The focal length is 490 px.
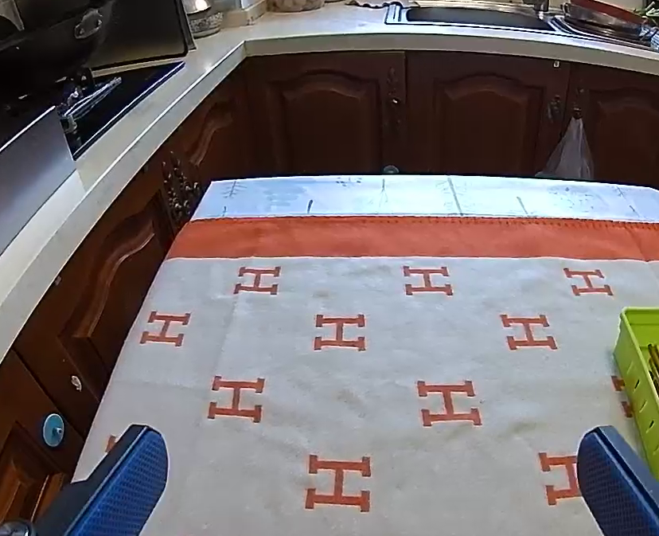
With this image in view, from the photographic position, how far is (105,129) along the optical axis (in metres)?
0.65

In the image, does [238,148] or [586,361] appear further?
[238,148]

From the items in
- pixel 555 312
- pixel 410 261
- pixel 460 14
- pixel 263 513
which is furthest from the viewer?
pixel 460 14

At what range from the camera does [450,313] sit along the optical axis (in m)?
0.45

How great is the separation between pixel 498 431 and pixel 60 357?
0.45m

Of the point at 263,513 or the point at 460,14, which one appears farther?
the point at 460,14

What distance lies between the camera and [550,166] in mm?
1054

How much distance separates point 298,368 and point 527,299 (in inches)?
9.18

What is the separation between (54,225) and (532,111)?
0.97m

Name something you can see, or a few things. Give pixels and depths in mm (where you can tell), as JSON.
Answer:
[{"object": "wok", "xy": [52, 48], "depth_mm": 619}, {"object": "sink", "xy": [473, 16]}]

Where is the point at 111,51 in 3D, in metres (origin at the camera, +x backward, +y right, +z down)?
(-0.949, -0.495, -0.488)

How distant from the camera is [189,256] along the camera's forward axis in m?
0.56

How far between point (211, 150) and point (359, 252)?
49.3cm

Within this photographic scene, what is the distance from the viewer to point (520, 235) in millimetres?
537

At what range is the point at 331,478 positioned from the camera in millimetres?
336

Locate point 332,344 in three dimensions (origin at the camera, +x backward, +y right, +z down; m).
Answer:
(-0.437, 0.002, 0.069)

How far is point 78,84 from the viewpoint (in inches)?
30.86

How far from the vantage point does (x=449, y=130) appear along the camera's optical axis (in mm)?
1061
